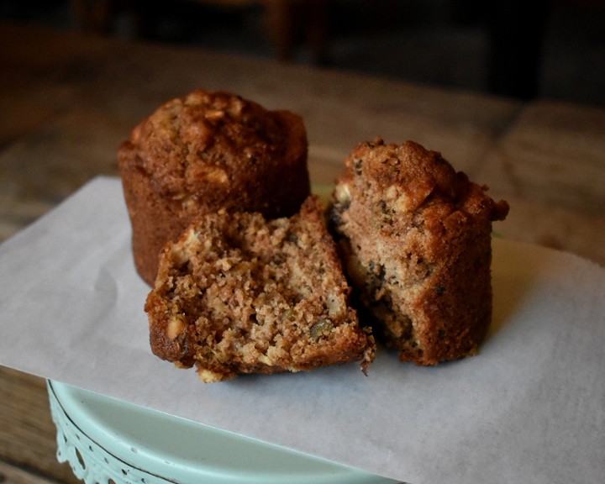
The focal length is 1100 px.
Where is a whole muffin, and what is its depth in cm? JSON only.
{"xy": [418, 248], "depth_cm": 30.9}
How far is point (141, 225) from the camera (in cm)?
36.1
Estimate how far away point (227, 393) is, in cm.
31.4
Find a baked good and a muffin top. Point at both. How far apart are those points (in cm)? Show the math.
Baked good: at (255, 297), depth ≈ 31.7 cm
Muffin top: at (214, 144), depth ≈ 34.1 cm
Gap across the image ≈ 4.8 cm
Depth gap = 34.1 - 31.7 = 2.4 cm
Distance = √(gap across the image² + depth gap²) = √(4.8² + 2.4²) = 5.4 cm
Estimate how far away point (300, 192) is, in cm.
36.4
